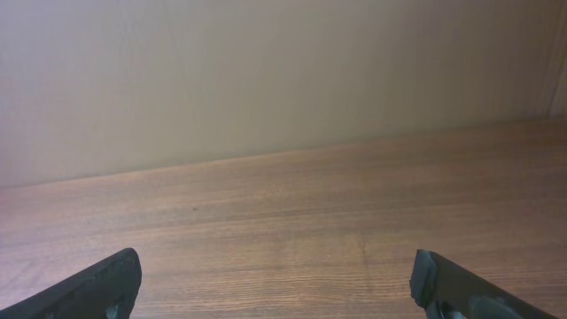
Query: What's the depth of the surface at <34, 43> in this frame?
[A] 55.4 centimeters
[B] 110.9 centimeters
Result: A
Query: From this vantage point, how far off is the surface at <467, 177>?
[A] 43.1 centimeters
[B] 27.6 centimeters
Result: A
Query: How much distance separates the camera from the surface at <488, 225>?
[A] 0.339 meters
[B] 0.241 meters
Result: A
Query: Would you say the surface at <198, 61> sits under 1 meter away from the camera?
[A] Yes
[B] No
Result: A
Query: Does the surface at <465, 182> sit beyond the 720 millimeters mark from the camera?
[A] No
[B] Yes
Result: A
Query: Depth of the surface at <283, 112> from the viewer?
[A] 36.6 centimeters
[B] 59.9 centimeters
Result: B
